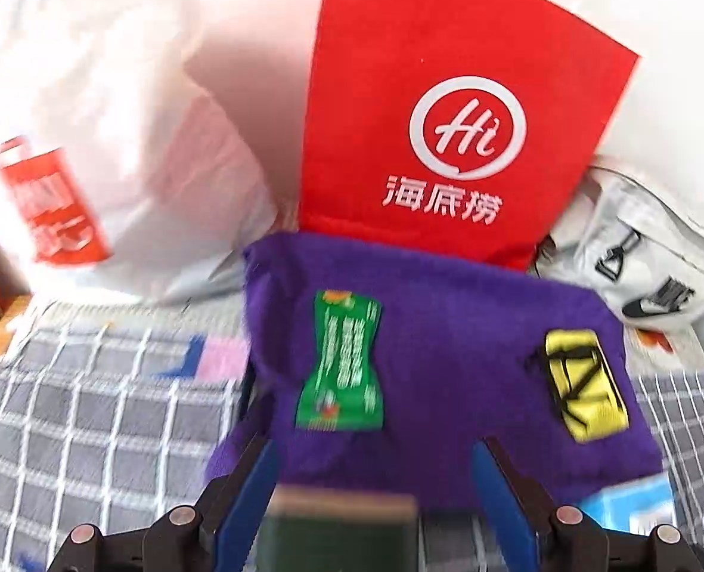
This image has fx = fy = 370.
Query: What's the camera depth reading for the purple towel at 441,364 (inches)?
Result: 11.1
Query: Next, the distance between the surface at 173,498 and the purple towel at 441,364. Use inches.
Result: 8.8
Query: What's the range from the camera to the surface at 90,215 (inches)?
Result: 6.9
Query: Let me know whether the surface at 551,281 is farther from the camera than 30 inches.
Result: No.
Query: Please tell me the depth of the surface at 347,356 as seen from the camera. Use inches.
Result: 10.4
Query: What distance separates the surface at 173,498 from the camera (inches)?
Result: 7.3
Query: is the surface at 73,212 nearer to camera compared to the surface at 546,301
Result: Yes.
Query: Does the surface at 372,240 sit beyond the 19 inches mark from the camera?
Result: No.
